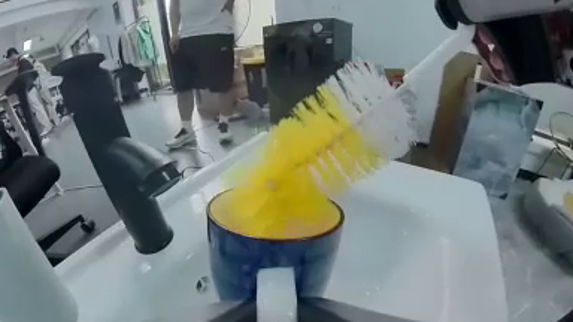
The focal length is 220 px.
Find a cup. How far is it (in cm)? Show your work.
Pixel: (239, 255)
Edges: (210, 242), (334, 256)
Apparent span = sqrt((334 - 210)^2 + (256 - 242)^2) = 125 px
Real span ≈ 6.5 cm
Distance from the camera = focal length * real span / apparent span = 220 * 6.5 / 125 = 11.4 cm
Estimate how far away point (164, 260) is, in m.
0.218
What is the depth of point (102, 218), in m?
1.044
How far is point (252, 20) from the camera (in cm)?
245.7
